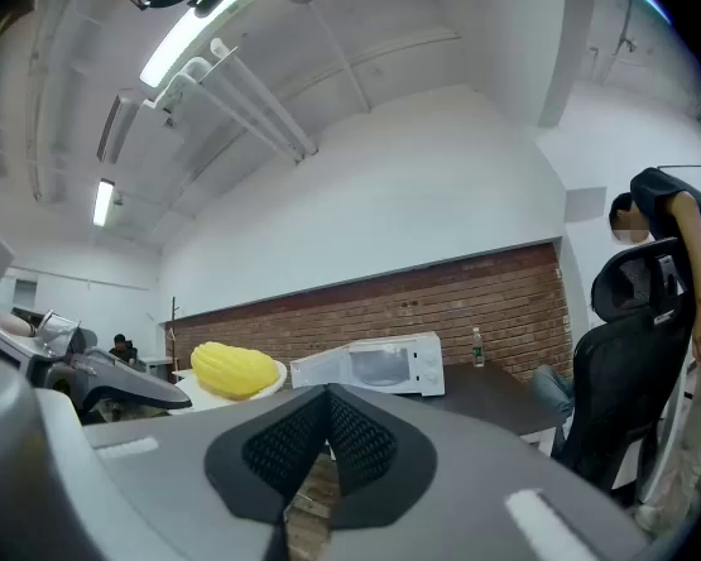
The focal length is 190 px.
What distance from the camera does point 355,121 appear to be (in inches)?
61.78

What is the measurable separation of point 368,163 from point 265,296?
4.677ft

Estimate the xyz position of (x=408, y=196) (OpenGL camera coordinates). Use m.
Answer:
(0.410, 0.586, -1.270)

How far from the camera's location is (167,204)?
2126 millimetres

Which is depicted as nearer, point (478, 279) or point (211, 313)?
point (478, 279)

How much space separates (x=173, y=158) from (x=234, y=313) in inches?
84.82

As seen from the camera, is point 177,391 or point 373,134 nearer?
point 177,391

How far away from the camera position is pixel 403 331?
1.26 meters

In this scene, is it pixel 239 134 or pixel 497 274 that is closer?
pixel 497 274

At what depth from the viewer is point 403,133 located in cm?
136.7

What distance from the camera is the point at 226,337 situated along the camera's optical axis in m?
1.91

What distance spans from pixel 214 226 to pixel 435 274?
8.646ft

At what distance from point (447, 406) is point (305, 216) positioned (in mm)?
1594

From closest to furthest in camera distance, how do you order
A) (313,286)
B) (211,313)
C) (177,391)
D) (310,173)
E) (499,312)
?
(177,391)
(499,312)
(313,286)
(310,173)
(211,313)

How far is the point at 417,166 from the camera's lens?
4.201 feet

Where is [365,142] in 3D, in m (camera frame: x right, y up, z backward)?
(0.151, 1.205, -1.481)

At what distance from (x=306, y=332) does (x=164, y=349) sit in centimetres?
360.2

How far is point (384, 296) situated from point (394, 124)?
1478mm

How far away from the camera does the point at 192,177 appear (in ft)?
6.11

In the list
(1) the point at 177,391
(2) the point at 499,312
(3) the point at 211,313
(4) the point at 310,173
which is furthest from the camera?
(3) the point at 211,313

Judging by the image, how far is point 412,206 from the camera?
1.25 metres

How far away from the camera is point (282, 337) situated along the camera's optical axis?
1619mm

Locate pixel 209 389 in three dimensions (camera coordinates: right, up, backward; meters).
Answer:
(-0.165, -0.128, -0.168)
